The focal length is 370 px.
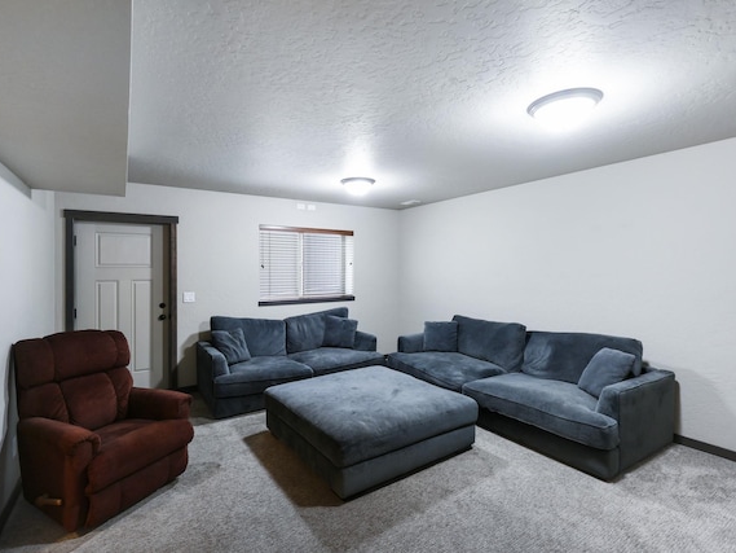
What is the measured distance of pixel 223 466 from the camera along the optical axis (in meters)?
2.79

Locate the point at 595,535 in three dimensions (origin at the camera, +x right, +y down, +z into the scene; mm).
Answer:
(1263, 1440, 2125)

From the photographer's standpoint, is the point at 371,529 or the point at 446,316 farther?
the point at 446,316

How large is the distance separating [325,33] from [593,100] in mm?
1548

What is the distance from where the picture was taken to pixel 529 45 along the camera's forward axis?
5.54 ft

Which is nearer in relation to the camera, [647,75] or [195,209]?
[647,75]

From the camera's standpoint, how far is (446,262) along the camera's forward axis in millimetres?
5450

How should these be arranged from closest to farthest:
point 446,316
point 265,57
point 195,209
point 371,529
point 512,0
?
point 512,0
point 265,57
point 371,529
point 195,209
point 446,316

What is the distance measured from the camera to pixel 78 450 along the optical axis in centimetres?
194

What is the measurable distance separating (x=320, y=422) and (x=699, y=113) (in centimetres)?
322

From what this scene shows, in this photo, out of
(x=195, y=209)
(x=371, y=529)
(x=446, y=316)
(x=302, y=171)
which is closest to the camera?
(x=371, y=529)

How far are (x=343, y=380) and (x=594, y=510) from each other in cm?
203

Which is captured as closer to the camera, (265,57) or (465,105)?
(265,57)

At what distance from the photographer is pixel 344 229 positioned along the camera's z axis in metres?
5.69

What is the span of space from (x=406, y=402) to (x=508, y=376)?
1.44 meters

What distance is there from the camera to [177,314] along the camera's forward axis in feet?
14.1

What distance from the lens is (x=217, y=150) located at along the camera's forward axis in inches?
120

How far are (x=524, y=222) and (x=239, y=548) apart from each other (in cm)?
412

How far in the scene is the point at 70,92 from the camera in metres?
1.39

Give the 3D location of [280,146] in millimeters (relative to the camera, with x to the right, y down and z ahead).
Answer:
(-719, -1052, 2996)

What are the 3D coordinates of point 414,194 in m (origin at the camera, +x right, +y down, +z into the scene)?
(0.62, -1.10, 5.03)

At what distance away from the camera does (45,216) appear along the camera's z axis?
332 cm

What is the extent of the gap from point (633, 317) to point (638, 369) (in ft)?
1.94
